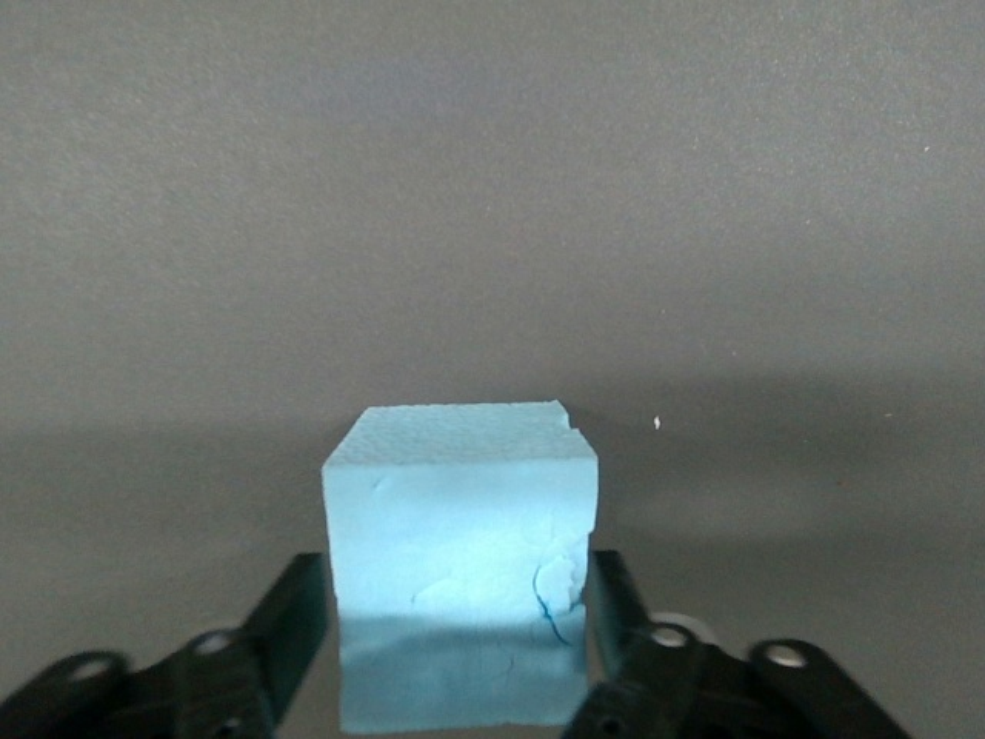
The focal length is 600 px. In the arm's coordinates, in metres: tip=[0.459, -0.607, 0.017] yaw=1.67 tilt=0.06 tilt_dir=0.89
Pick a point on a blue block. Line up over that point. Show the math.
Blue block: at (460, 539)
Spot straight below the gripper: (459, 601)
Gap right in the image ≈ 0.001 m
Gap up in the image ≈ 0.030 m
Image right, in the arm's axes = (cos(yaw), sin(yaw)) = (cos(1.67), sin(1.67)) = (-0.099, 0.995)
Image up, in the arm's axes = (-sin(yaw), cos(yaw)) = (-0.995, -0.099)
Move = gap right × image right + gap up × image up = 0.001 × (-0.099, 0.995) + 0.030 × (-0.995, -0.099) = (-0.030, -0.002) m
Goal = tip + move = (0.459, -0.607) + (-0.030, -0.002) = (0.429, -0.609) m
Length of the move = √((-0.030)² + (-0.002)²) = 0.030 m
Lined up before the move (within 0.02 m)? 0.030 ≥ 0.02, so no
